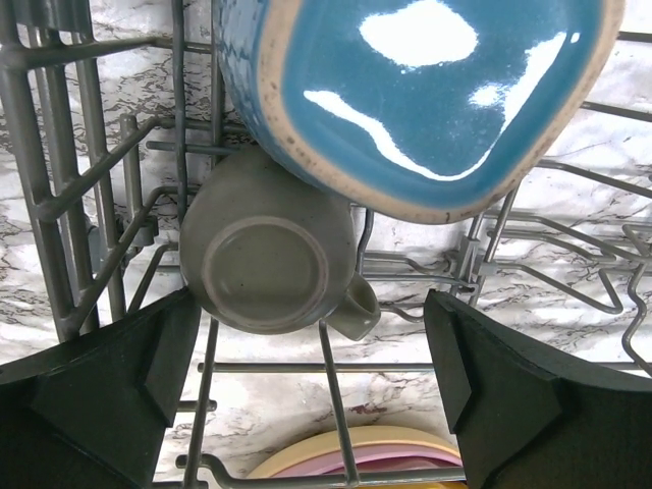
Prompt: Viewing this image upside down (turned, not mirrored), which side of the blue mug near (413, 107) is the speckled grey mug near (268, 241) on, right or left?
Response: Right

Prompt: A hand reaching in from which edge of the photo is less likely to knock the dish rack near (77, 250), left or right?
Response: Right

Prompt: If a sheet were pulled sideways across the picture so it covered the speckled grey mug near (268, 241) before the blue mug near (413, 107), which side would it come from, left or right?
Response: Left

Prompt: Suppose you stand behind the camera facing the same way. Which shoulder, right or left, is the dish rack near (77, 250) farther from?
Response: Right

